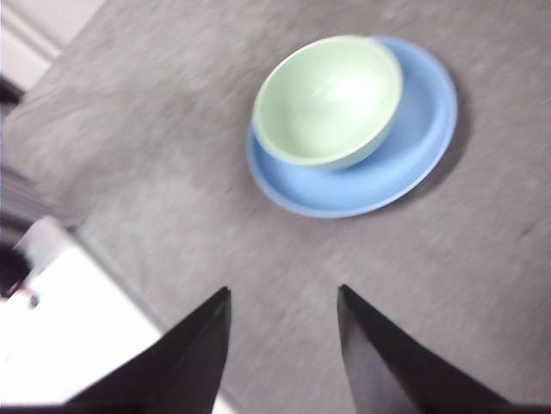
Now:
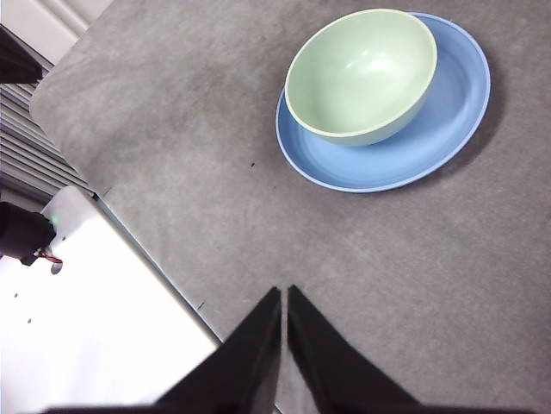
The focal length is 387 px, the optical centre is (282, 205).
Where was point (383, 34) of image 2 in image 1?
[351, 59]
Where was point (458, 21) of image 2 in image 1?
[423, 42]
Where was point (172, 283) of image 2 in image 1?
[151, 317]
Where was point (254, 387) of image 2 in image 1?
on the gripper
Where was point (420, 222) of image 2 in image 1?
[397, 242]
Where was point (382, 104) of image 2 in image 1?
[354, 127]
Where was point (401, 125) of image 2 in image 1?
[373, 148]
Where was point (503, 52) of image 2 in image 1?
[467, 72]
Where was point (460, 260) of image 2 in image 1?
[438, 279]
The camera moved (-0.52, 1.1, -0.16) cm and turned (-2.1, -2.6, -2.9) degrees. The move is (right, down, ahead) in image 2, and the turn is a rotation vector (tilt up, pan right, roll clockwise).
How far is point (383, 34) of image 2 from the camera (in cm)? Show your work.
In image 1: (351, 59)
Lens distortion: small
Without the rotation = (351, 59) rotated by (2.1, 2.6, 2.9) degrees = (378, 45)
Shift in y = 45 - 34 = 11 px
Pixels from centre = 45 - 205 = -160 px
Depth = (focal length * move down - pixels from centre * move ahead) / shift = (387 * 1.1 - (-160) * (-0.16)) / 11 = (425.7 - 25.6) / 11 = 400.1 / 11 = 36.4 cm
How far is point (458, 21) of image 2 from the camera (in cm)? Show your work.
In image 1: (423, 42)
Lens distortion: small
Without the rotation = (423, 42) rotated by (2.1, 2.6, 2.9) degrees = (455, 30)
Shift in y = 30 - 21 = 9 px, too small to triangulate
Depth: about 39.8 cm
